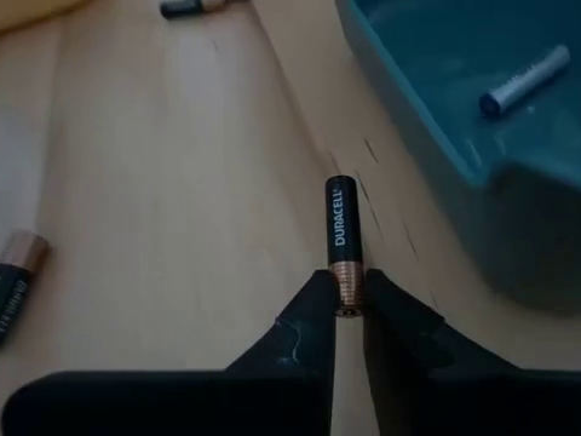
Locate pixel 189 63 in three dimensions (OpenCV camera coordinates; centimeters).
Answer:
(-5.9, -9.1, 23.5)

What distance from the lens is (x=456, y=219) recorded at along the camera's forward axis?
0.125 meters

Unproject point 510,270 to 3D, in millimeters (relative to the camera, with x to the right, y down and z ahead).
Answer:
(59, 14, 103)

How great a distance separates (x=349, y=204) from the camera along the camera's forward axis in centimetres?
11.8

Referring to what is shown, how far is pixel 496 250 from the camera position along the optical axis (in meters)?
0.099

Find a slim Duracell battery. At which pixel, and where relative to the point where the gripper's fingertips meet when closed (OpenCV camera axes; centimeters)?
[341,242], offset (-0.1, -1.2, 0.2)

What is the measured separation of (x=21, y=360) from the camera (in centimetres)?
15.4

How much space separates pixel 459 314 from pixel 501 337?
0.045ft

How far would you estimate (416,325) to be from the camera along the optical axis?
73 mm

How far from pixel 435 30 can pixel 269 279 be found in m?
0.150

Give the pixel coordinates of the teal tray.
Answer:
[484,158]

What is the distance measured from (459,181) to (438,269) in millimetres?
49

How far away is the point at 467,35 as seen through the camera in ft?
0.619

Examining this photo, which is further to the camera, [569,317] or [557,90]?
[557,90]

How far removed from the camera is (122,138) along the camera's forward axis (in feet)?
0.697

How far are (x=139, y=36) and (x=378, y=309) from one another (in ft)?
0.852

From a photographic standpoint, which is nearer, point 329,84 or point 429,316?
point 429,316

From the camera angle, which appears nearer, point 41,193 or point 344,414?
point 344,414

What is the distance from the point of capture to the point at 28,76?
10.64 inches
